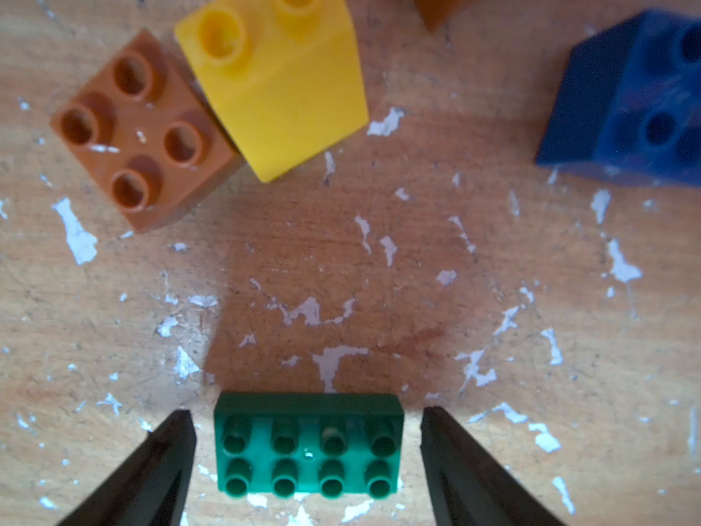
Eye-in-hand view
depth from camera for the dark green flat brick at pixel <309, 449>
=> 98 millimeters, roughly.
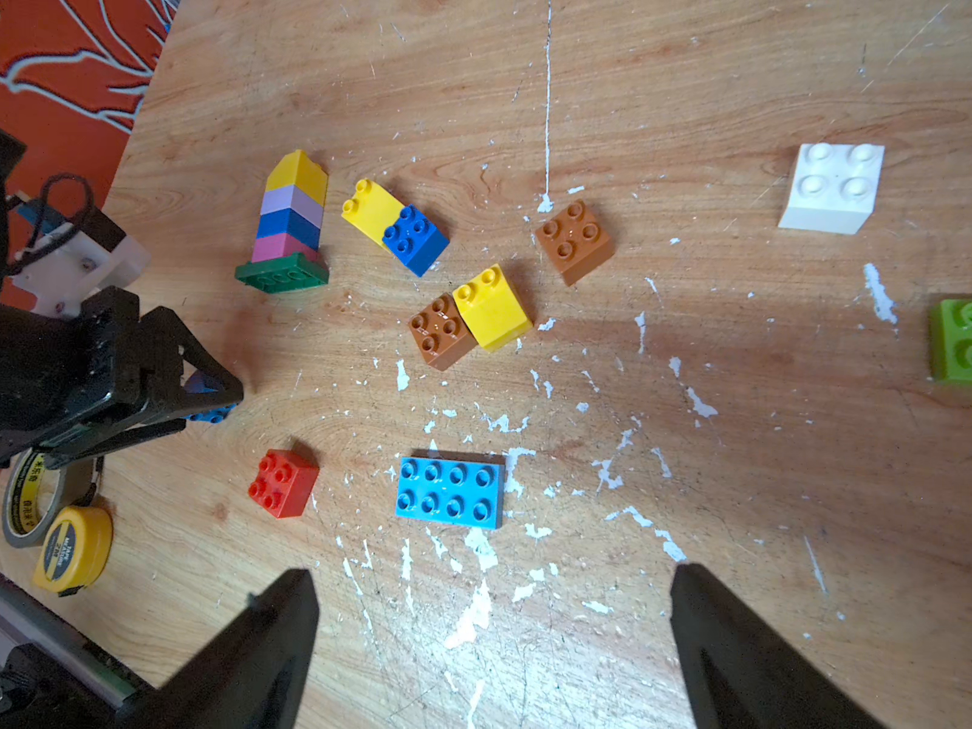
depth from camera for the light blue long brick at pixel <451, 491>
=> 230 millimeters, roughly.
